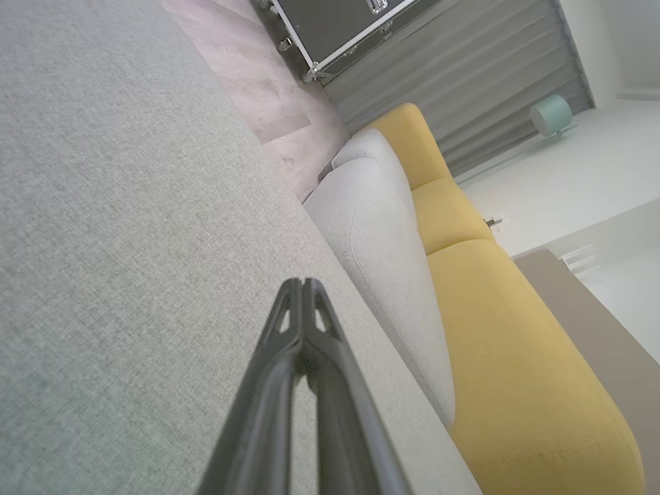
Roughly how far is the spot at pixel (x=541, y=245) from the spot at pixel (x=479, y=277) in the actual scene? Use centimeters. Close to 73cm.
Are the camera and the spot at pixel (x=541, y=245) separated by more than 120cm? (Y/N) Y
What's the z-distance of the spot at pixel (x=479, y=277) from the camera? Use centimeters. I'd estimate 138cm.
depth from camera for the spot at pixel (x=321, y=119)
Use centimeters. Maybe 260cm.
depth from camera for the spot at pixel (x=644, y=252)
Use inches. That's 71in.
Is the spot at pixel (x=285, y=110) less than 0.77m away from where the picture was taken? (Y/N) N
